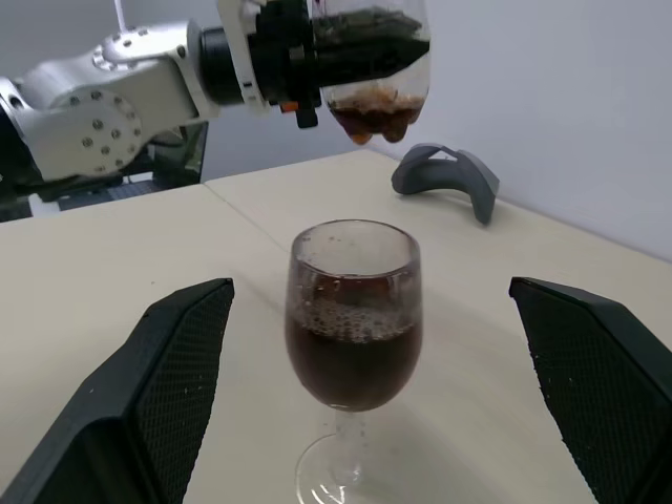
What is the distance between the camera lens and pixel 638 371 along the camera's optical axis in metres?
0.062

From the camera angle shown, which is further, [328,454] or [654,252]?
[654,252]

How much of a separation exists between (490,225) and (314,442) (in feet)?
1.475

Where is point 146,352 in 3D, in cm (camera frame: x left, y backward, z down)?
(2.9, -6.5, 1.6)

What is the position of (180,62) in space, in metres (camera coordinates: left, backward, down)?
(0.091, -0.247, -0.114)

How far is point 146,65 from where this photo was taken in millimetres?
242

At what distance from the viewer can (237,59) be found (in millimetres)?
239

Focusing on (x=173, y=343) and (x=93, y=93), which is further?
(x=93, y=93)

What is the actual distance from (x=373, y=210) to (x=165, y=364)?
62.3cm

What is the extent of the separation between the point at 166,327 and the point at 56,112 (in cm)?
22.3

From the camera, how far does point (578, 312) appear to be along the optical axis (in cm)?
7.6

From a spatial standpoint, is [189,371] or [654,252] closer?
[189,371]

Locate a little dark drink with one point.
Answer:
(373, 114)

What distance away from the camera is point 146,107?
9.99 inches

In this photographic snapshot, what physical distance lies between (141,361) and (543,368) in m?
0.080

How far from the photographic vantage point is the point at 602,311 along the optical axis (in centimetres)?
7.3

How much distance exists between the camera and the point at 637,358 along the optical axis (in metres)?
0.063

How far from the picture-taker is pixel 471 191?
0.629 metres
